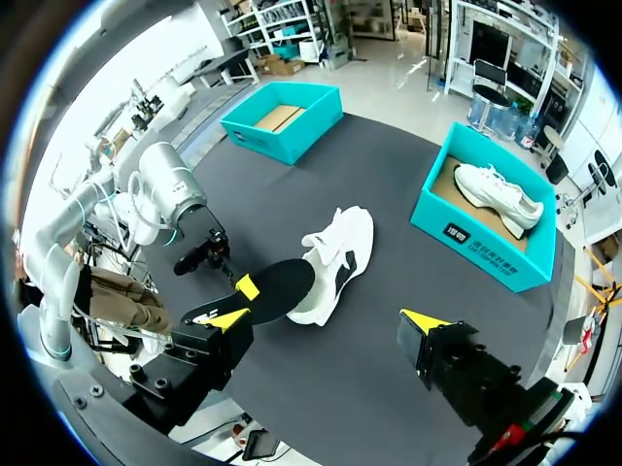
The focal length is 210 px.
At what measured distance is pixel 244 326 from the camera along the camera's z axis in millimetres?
98

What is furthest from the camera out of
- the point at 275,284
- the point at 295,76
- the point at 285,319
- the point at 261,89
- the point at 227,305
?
the point at 295,76

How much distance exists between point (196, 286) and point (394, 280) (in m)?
0.56

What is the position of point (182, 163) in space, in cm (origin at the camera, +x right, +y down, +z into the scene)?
(-28.8, -15.1, 31.4)

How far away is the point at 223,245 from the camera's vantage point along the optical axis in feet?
0.98

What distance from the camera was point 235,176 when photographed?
2.179 ft

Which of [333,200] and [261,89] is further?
[261,89]

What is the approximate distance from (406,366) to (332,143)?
2.207 ft

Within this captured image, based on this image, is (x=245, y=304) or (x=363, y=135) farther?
(x=363, y=135)

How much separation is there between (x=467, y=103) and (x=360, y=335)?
2889mm

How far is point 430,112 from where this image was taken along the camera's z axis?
1.69m

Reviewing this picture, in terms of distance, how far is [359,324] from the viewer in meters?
0.41

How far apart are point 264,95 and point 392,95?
189.6 centimetres

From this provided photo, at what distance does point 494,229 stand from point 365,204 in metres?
0.37

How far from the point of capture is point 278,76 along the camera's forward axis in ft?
8.80

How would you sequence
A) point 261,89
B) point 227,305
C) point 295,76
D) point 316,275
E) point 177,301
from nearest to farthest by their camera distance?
point 227,305
point 316,275
point 177,301
point 261,89
point 295,76

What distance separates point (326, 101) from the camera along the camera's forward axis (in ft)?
1.83

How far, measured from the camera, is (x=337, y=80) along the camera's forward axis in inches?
87.43

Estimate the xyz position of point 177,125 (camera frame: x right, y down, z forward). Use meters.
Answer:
(-1.194, -0.909, 1.124)

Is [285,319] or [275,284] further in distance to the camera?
[285,319]

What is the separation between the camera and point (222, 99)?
1.07 metres

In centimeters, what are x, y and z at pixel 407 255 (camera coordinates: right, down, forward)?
(19.0, 4.0, 45.0)

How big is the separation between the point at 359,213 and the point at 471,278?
1.058 feet
